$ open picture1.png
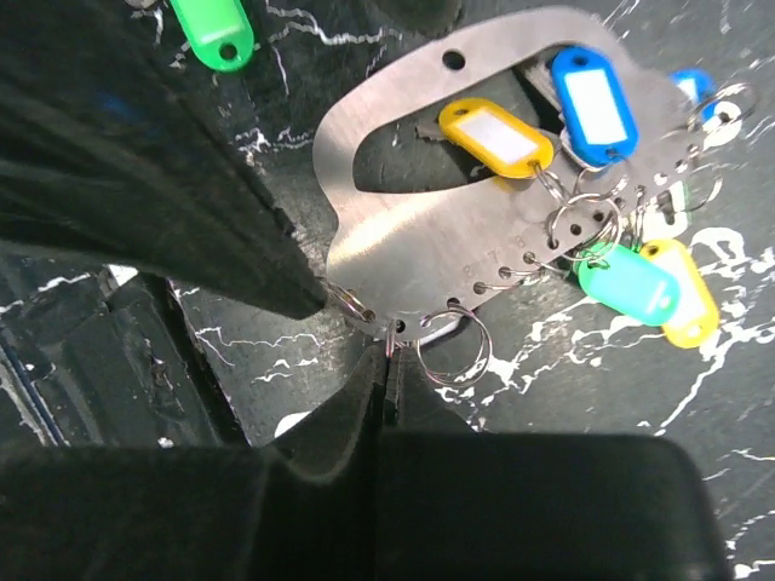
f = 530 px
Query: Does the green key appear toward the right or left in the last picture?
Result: right
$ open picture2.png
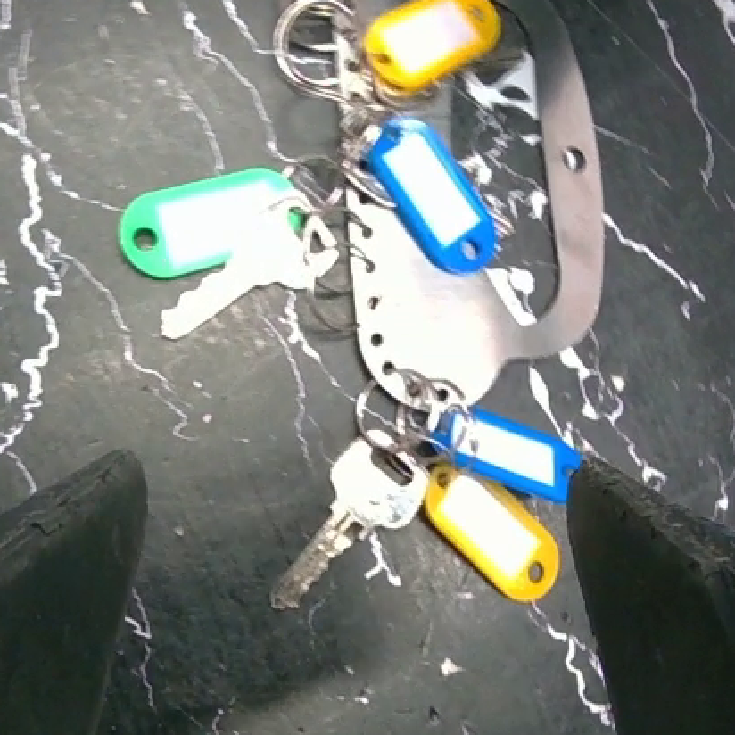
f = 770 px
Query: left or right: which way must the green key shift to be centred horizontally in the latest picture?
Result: right
